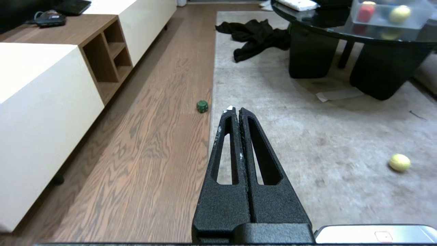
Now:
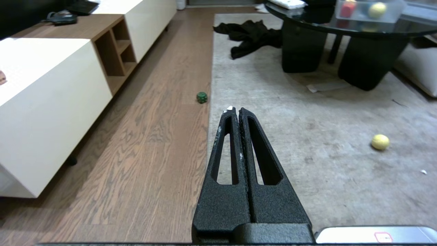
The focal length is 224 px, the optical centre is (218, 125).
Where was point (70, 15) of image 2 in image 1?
[58, 15]
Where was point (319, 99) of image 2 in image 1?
[329, 109]
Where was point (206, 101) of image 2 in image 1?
[206, 111]
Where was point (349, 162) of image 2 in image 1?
[365, 186]
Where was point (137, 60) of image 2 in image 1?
[133, 64]
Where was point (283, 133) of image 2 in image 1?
[291, 150]
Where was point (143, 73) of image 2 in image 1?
[139, 77]
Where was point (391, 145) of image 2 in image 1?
[411, 165]
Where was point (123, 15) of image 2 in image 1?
[117, 16]
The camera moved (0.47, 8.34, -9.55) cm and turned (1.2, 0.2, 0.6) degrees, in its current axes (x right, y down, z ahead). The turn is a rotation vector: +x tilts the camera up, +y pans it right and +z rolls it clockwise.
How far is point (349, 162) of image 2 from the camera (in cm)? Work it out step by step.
Same point in image 1: (365, 186)
Lens distortion: small
Corrected for the turn = (365, 186) rotated by (-1.2, -0.2, -0.6) degrees = (365, 189)
Disparity in y = 189 - 162 = 27 px
Pixels from centre = 189 - 125 = 64 px
Depth = (focal length * move down - pixels from centre * move ahead) / disparity = (224 * 8.34 - 64 * (-9.55)) / 27 = (1868.16 - (-611.2)) / 27 = 2479.36 / 27 = 91.8 cm
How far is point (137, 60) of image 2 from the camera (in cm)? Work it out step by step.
Same point in image 1: (133, 64)
Lens distortion: small
Corrected for the turn = (133, 64) rotated by (-1.2, -0.2, -0.6) degrees = (132, 70)
Disparity in y = 70 - 60 = 10 px
Pixels from centre = 70 - 125 = -55 px
Depth = (focal length * move down - pixels from centre * move ahead) / disparity = (224 * 8.34 - (-55) * (-9.55)) / 10 = (1868.16 - 525.25) / 10 = 1342.91 / 10 = 134.3 cm
